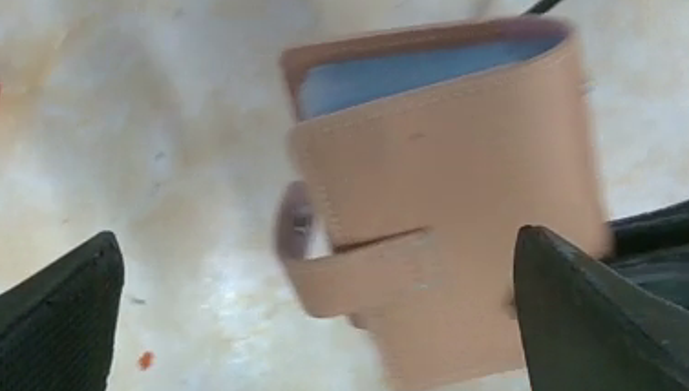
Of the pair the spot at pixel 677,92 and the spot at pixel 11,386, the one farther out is the spot at pixel 677,92.
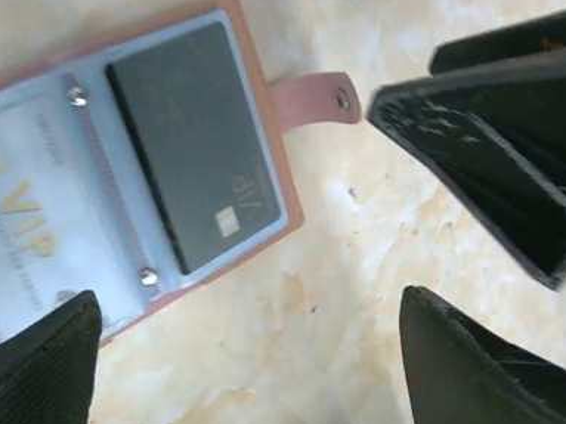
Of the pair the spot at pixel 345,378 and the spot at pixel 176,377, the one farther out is the spot at pixel 345,378.
